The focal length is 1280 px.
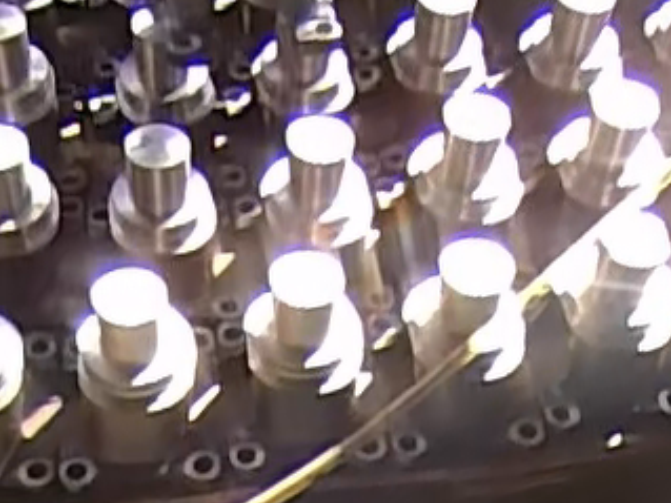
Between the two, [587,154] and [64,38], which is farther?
[64,38]

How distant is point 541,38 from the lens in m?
1.072

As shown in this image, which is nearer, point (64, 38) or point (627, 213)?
point (627, 213)

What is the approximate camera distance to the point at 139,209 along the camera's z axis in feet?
3.207

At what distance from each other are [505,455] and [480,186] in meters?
0.201

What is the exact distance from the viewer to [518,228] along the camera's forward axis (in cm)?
103.6

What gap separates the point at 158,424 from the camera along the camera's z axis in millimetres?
877

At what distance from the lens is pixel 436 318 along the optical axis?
88.1cm

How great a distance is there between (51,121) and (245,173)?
0.176 m

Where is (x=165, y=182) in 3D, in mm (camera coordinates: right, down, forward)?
(-128, -52, 964)

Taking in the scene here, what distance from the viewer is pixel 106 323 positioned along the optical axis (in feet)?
2.803

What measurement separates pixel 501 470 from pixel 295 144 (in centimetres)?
28.4

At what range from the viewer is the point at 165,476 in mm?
894

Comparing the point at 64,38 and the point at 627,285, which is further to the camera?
the point at 64,38

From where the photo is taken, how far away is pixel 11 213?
98.5cm

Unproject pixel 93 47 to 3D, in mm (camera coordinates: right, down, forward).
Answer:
(-237, -199, 1263)

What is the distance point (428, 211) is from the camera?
103.0cm

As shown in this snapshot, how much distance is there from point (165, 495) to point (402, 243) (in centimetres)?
30.5

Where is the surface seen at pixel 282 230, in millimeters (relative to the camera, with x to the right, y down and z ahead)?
(-41, -16, 996)

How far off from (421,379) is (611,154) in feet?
0.797

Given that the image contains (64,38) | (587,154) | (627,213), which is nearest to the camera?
(627,213)

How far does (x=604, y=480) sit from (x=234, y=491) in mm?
276

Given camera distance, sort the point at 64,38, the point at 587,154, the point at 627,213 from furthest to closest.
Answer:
the point at 64,38
the point at 587,154
the point at 627,213
